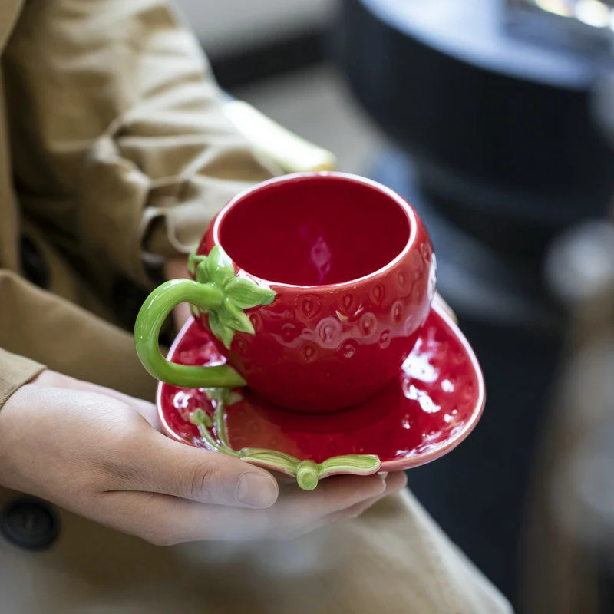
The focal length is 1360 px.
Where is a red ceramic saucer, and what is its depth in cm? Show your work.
Position in the image: (360, 430)
Edges: (160, 414), (484, 397)
Size in pixels = sqrt((484 - 160)^2 + (414 - 397)^2) = 324 px
Physical size: about 14.6 cm
Depth = focal length * physical size / size in pixels = 1360 * 14.6 / 324 = 61.3 cm
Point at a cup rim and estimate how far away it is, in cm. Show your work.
Position in the image: (324, 175)
Edges: (213, 222), (416, 230)
Size in pixels = sqrt((416 - 213)^2 + (230 - 222)^2) = 203 px
Physical size: about 9.2 cm
Depth = focal length * physical size / size in pixels = 1360 * 9.2 / 203 = 61.6 cm
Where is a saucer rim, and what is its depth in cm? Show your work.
Position in the image: (386, 463)
Edges: (156, 391), (485, 403)
Size in pixels = sqrt((485 - 156)^2 + (403 - 391)^2) = 329 px
Physical size: about 14.3 cm
Depth = focal length * physical size / size in pixels = 1360 * 14.3 / 329 = 59.1 cm
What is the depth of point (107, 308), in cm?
77.2
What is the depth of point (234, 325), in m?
0.583
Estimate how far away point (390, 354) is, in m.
0.595
